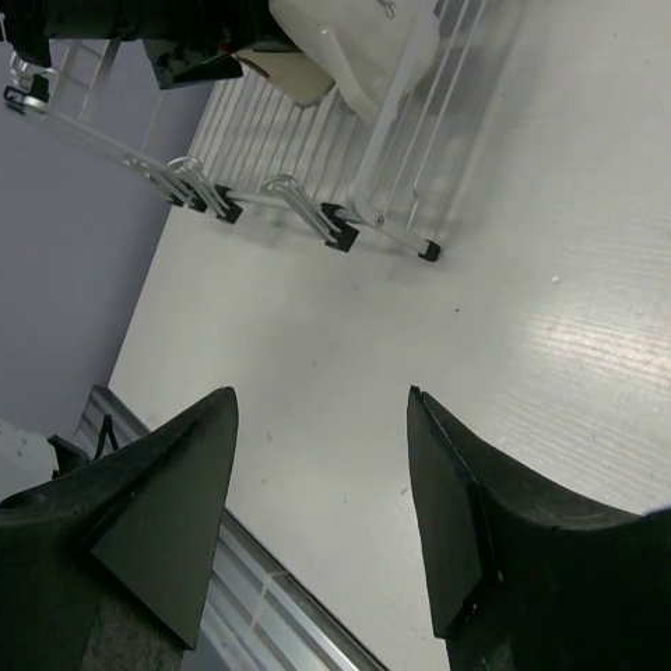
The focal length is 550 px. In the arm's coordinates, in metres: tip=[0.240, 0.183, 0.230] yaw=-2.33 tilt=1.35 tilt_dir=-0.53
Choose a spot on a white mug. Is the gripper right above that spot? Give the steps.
White mug: pixel (354, 38)
Where the gripper would land: (624, 474)
Offset right in the image: about -0.080 m
Offset up in the image: about 0.286 m
Image right, in the arm's axes = (cos(yaw), sin(yaw)) = (cos(-2.33), sin(-2.33)) = (-0.688, -0.725)
Image up, in the arm's axes = (-sin(yaw), cos(yaw)) = (0.725, -0.688)
Move = offset right * image right + offset up * image up = -0.080 * (-0.688, -0.725) + 0.286 * (0.725, -0.688) = (0.262, -0.139) m
Goal = tip + move = (0.240, 0.183) + (0.262, -0.139) = (0.502, 0.044) m
Length of the move = sqrt(0.262^2 + (-0.139)^2) = 0.297 m
Lined up (within 0.02 m)? 0.297 >= 0.02, so no
